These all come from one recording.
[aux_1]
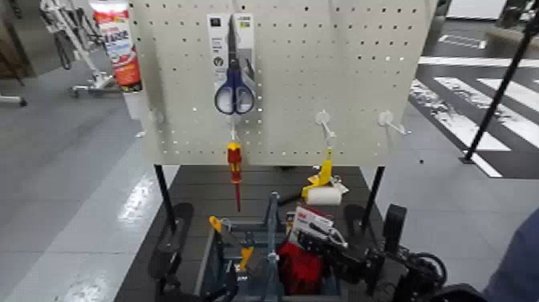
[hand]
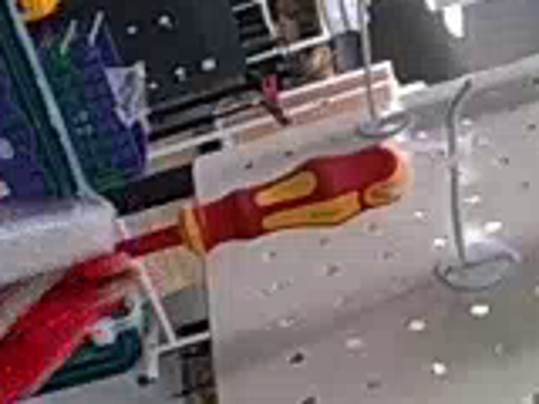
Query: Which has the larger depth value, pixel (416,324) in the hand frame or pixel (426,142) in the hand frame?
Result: pixel (426,142) in the hand frame
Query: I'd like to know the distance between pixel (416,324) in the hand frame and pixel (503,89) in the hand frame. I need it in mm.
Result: around 236 millimeters
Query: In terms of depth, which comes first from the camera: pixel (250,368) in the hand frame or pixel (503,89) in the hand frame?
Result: pixel (250,368) in the hand frame
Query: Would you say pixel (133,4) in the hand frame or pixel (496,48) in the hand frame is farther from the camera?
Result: pixel (496,48) in the hand frame
